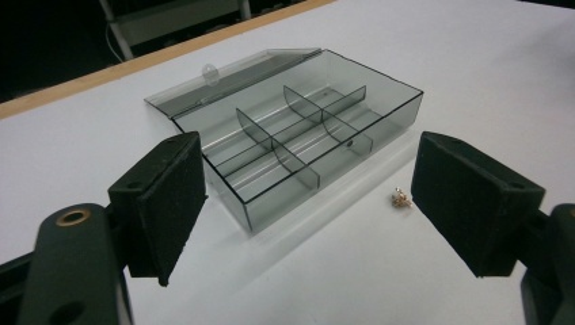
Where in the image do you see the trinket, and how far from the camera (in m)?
(402, 198), 0.222 m

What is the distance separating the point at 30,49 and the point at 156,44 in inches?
22.18

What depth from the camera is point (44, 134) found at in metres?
0.329

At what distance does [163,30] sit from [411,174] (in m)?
1.682

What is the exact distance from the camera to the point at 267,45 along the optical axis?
44.7 cm

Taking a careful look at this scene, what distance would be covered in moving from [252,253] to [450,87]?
0.286m

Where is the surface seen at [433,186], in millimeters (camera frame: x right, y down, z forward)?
(47, 8, 95)

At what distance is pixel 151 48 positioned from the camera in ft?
5.403

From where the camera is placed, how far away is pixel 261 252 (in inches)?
8.06

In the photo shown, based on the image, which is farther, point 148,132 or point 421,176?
point 148,132

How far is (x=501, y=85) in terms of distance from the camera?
1.070ft

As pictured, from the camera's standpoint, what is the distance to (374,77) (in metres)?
0.284

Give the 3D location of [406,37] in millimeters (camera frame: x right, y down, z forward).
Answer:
(175, -186, 433)

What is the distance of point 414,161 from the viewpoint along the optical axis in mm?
255

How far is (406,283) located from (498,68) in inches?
12.31

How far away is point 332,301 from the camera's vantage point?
17.8cm

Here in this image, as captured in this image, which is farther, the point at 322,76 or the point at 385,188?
the point at 322,76

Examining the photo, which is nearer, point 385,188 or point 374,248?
point 374,248
